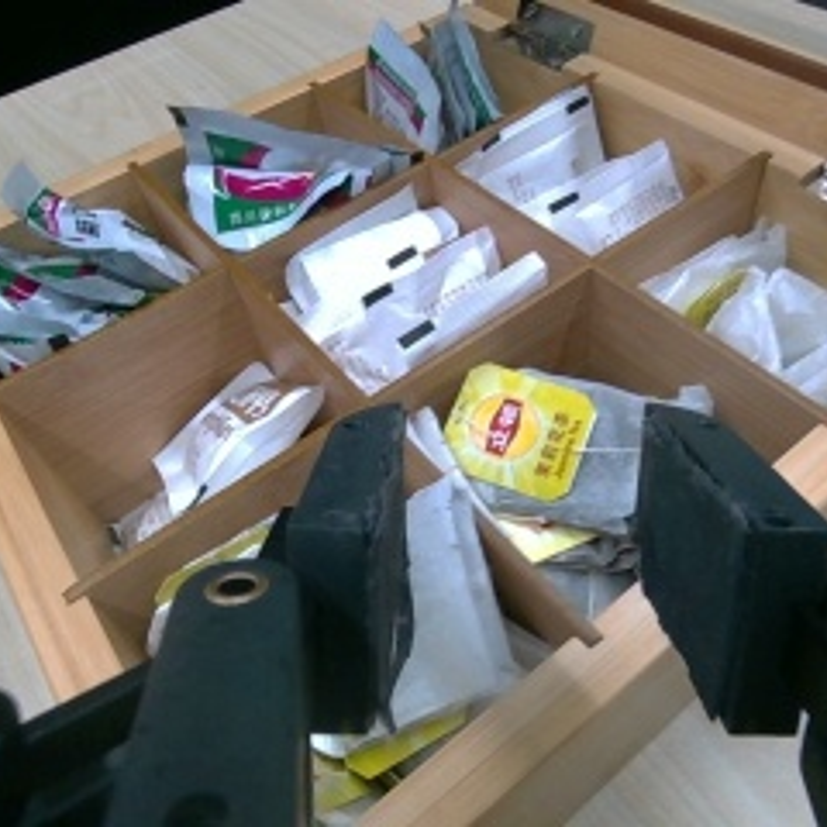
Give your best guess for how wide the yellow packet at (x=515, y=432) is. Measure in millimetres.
About 32 mm.
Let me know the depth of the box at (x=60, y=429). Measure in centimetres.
Roughly 20 cm from the viewpoint.
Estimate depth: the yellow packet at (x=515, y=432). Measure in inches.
It's 7 in away.
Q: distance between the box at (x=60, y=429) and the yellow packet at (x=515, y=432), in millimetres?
About 122 mm, straight-line.
